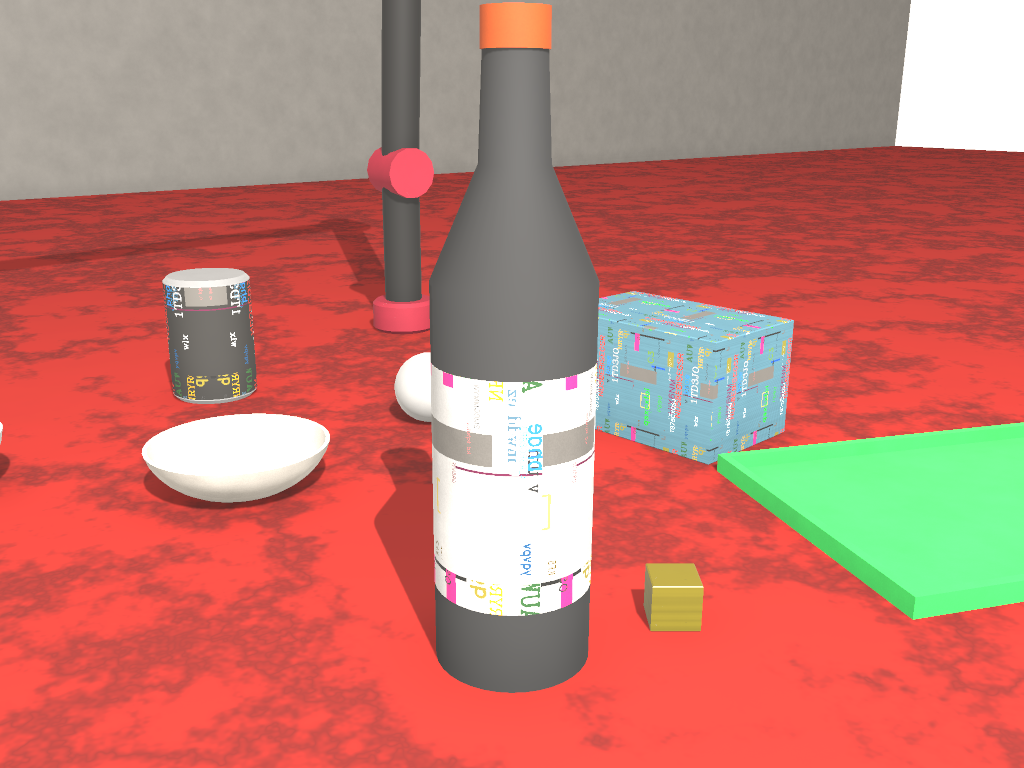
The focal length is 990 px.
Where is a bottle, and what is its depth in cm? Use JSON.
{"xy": [513, 389], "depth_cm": 41.7}
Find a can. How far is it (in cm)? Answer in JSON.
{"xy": [210, 334], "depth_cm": 85.5}
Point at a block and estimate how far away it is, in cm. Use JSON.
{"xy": [673, 597], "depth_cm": 50.5}
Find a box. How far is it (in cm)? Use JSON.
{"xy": [690, 374], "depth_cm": 73.4}
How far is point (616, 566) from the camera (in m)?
0.58
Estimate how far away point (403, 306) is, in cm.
111.7
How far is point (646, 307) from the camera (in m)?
0.82
